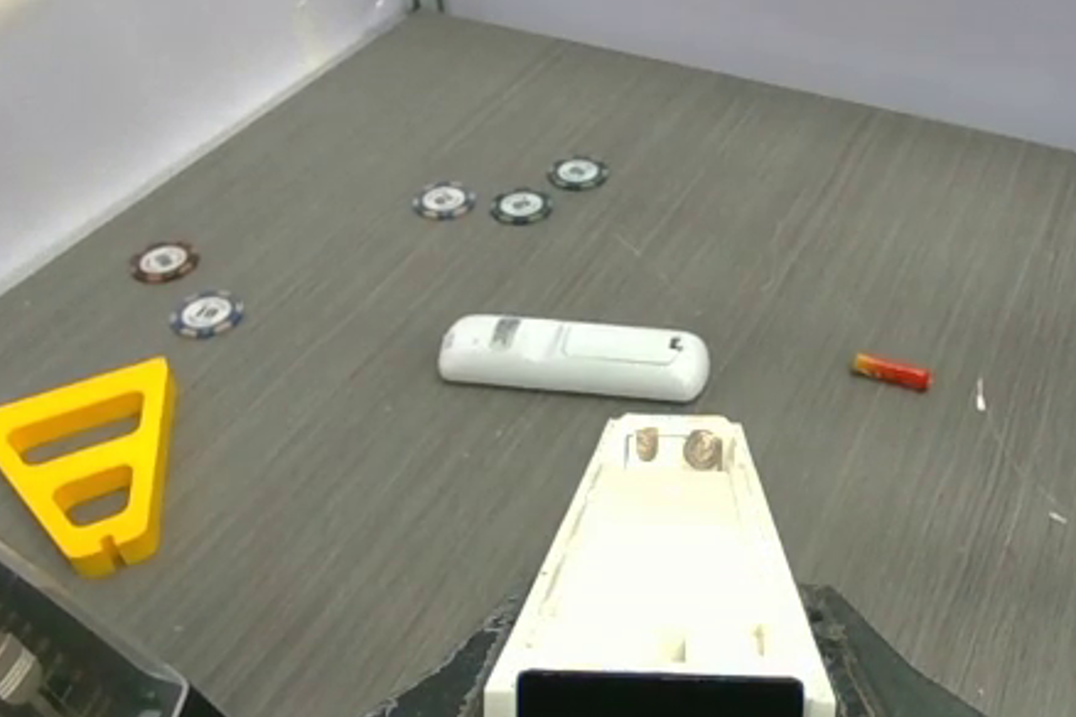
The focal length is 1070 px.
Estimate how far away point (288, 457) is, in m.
0.54
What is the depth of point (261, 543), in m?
0.50
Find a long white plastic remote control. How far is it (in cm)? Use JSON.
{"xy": [502, 349], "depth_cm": 56.6}
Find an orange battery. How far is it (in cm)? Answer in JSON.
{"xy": [870, 367], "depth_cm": 58.1}
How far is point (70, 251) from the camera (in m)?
0.66
